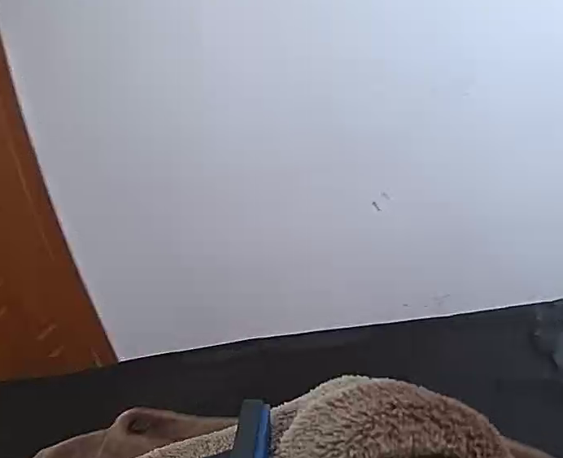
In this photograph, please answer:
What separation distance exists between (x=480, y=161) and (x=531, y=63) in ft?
1.17

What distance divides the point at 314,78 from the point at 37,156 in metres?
1.19

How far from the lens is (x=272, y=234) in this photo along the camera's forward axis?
1748mm

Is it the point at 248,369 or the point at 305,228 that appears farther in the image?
the point at 305,228

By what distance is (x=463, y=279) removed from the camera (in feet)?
5.26

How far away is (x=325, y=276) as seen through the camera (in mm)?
1742

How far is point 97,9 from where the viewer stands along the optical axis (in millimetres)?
1654

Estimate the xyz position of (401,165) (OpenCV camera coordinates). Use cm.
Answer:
(37.7, -20.5, 155.3)

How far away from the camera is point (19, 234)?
5.648 feet

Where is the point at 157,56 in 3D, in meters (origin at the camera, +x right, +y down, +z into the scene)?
(-0.433, -0.612, 1.657)

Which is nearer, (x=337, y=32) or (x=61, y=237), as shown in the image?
(x=337, y=32)

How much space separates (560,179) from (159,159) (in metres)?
1.37

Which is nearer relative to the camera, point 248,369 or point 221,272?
point 248,369

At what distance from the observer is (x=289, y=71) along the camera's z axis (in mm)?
1558

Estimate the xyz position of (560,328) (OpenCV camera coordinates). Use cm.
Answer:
(25.4, 8.4, 39.8)

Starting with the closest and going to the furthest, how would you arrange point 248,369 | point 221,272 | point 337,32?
point 248,369
point 337,32
point 221,272

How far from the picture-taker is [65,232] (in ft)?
6.59

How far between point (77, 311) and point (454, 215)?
1510 mm

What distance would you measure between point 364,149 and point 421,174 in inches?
7.75

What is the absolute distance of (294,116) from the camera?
1601mm

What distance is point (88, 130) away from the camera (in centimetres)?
183.0

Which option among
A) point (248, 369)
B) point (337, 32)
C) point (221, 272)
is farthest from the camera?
point (221, 272)

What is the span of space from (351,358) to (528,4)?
133.6 cm
